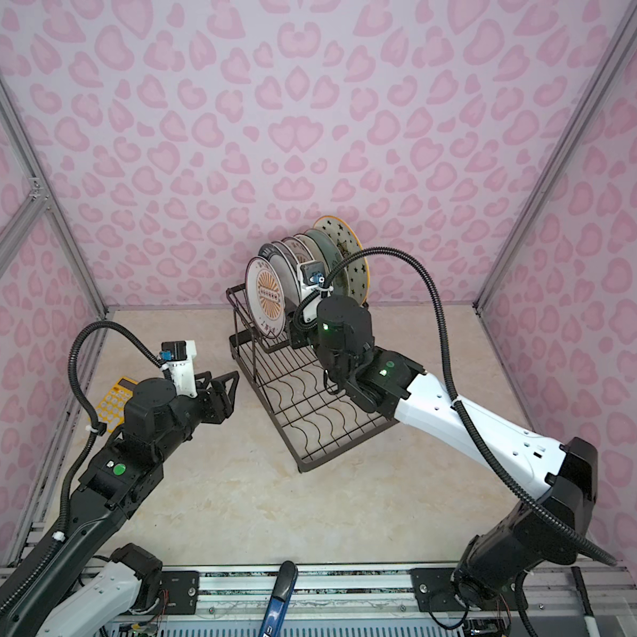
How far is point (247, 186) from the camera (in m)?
0.979
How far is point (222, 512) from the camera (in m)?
0.847
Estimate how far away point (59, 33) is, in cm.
74.5
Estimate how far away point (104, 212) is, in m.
1.018
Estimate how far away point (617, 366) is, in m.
0.799
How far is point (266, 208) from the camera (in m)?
1.020
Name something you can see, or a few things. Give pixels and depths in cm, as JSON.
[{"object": "blue handled tool", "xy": [287, 574], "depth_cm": 71.8}, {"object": "aluminium frame bar", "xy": [628, 31], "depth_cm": 71.9}, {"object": "aluminium mounting rail", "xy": [327, 600], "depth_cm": 74.3}]
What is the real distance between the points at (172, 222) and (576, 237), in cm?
95.9
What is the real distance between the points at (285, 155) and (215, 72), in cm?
22.1
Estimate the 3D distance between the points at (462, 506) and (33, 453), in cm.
97.5
